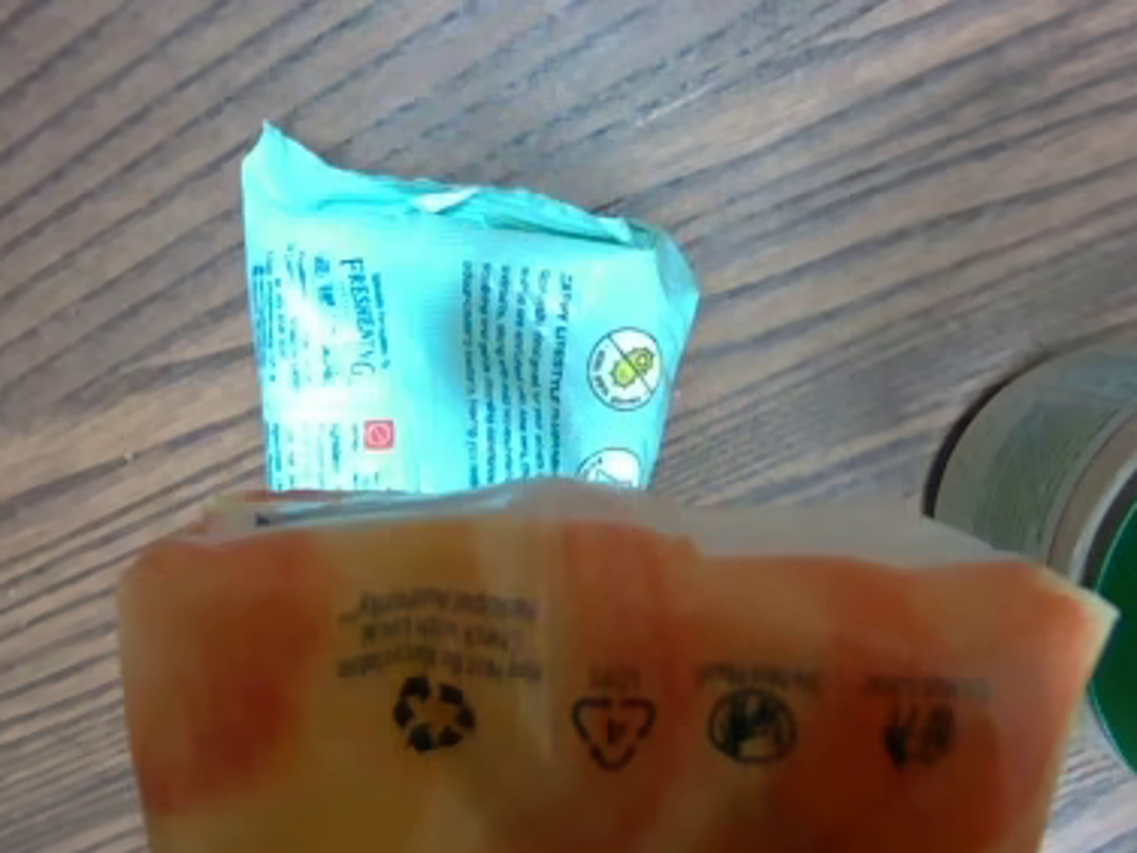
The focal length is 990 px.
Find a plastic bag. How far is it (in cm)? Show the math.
Pixel: (597, 751)
Edge pixels: (141, 788), (1051, 783)
Size in pixels = sqrt((1051 - 141)^2 + (788 - 783)^2) = 910 px
Physical size ≈ 5.9 cm
Distance from the camera = focal length * physical size / size in pixels = 990 * 5.9 / 910 = 6.4 cm
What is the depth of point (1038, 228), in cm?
18.2
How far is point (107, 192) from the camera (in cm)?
18.0
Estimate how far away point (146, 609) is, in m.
0.064
